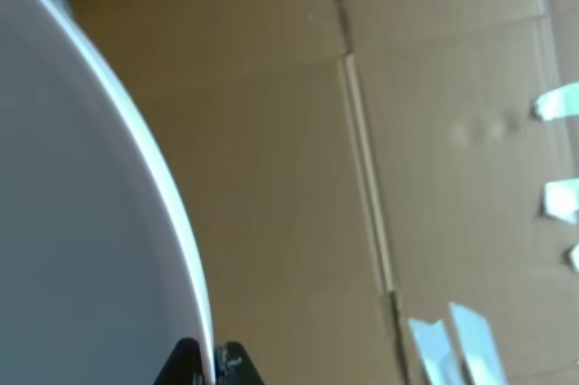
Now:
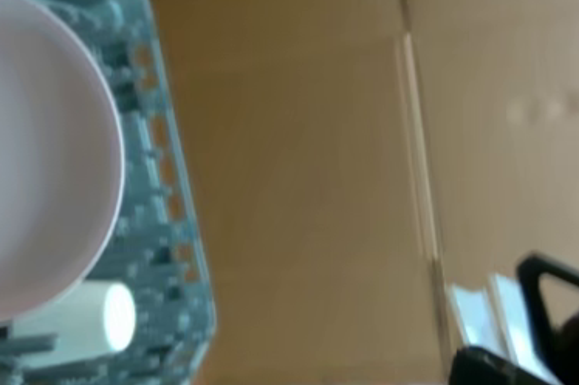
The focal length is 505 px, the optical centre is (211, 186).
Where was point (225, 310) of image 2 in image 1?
hidden
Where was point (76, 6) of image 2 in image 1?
out of view
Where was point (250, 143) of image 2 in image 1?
[187, 176]
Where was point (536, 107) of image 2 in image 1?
[479, 128]
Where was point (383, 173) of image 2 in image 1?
[333, 203]
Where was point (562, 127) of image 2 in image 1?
[504, 148]
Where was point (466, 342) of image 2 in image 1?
[428, 376]
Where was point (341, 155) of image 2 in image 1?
[288, 185]
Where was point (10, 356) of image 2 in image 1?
out of view
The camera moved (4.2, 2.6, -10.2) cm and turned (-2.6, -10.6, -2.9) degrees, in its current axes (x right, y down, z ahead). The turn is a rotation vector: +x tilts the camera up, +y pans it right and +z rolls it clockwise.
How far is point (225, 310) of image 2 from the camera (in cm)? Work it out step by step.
Match in image 1: hidden, so can't triangulate
Depth ≈ 90.5 cm
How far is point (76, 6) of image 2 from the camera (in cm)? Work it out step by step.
Match in image 1: out of view, so can't triangulate
Depth ≈ 60.2 cm
